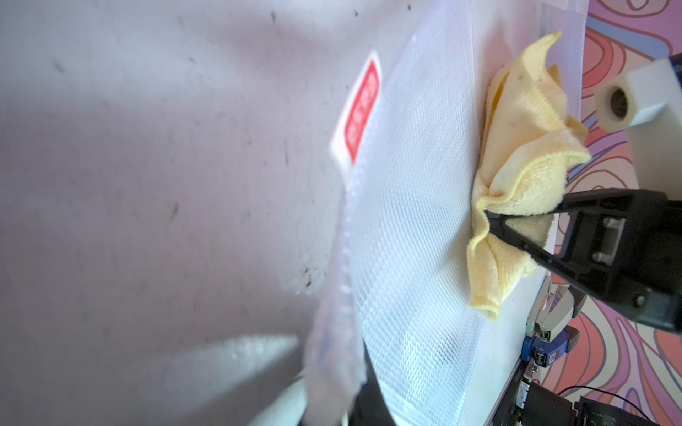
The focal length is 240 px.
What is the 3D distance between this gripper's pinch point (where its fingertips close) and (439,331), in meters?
0.10

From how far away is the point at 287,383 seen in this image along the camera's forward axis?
8.9 cm

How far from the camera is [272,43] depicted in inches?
2.56

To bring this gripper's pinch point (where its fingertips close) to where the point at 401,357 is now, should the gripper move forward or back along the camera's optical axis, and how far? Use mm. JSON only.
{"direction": "forward", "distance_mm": 33}

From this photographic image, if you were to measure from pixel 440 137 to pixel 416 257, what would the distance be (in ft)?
0.21

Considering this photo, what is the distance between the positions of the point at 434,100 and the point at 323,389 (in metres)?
0.12

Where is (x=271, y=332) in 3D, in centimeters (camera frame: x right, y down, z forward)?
(-2.4, 3.9, 8.2)

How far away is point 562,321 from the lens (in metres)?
0.40

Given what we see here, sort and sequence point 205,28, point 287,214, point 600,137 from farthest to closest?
point 600,137, point 287,214, point 205,28

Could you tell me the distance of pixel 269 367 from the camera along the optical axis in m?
0.08

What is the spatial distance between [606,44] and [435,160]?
67.1 centimetres

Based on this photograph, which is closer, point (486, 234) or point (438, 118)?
point (438, 118)

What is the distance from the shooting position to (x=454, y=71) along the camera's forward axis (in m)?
0.13

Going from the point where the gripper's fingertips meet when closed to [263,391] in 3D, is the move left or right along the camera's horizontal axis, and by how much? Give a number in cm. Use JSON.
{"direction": "left", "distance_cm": 2.7}

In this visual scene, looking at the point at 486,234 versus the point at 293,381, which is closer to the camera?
the point at 293,381

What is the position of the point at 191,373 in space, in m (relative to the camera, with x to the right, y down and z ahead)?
(-0.042, 0.043, 0.067)

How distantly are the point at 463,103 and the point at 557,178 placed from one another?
0.07 meters

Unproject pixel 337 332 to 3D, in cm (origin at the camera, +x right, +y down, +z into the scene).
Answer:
(-0.2, 4.3, 9.0)

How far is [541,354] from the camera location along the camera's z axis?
38.7cm

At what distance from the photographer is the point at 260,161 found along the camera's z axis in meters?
0.07

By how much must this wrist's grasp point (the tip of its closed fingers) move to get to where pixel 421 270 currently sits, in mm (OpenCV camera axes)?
(43, -19, 35)

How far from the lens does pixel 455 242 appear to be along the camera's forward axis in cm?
16.6

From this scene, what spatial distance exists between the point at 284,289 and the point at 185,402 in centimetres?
3.8

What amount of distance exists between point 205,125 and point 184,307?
0.147 feet

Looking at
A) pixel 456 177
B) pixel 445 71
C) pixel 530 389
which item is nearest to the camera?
pixel 445 71

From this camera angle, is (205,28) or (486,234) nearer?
(205,28)

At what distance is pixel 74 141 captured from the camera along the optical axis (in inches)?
1.79
